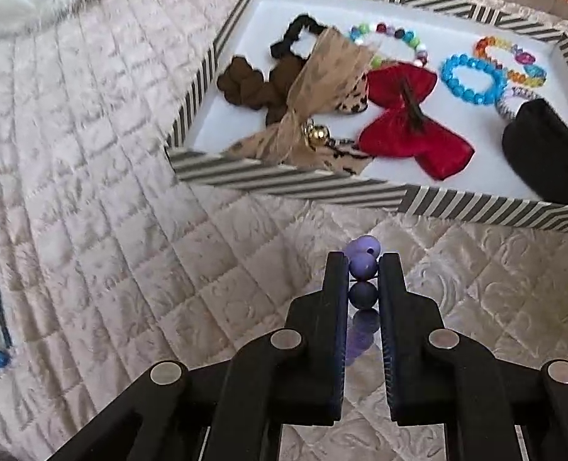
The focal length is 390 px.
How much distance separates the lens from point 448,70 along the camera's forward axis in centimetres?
29.0

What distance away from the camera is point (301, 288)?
0.724 feet

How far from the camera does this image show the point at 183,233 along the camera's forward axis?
0.238m

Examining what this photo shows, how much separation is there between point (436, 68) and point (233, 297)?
0.252 m

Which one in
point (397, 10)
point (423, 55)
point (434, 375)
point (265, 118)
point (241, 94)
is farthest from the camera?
point (397, 10)

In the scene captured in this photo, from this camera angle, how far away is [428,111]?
276 mm

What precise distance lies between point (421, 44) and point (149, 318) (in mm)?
309

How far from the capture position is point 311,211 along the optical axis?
24.3cm

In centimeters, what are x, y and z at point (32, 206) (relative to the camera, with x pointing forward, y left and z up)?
(24.8, 19.1, 1.0)

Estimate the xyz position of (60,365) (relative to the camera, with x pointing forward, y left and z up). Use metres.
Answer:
(0.197, 0.138, -0.085)

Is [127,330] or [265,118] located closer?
[127,330]

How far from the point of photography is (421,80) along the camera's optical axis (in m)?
0.274

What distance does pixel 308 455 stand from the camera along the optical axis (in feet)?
0.583

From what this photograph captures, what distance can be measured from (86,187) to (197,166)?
3.73 inches

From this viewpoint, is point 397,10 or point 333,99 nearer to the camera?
point 333,99

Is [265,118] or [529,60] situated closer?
[265,118]

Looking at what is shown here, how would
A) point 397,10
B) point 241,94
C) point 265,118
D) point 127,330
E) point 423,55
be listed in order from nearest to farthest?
point 127,330
point 241,94
point 265,118
point 423,55
point 397,10

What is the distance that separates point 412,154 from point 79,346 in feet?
0.808

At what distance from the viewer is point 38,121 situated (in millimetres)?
286

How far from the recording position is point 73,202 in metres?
0.251

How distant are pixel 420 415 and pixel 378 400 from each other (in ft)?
0.438

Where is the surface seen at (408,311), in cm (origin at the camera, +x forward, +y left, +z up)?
(9.0, -3.0, -2.0)

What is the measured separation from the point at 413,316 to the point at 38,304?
23.1 centimetres
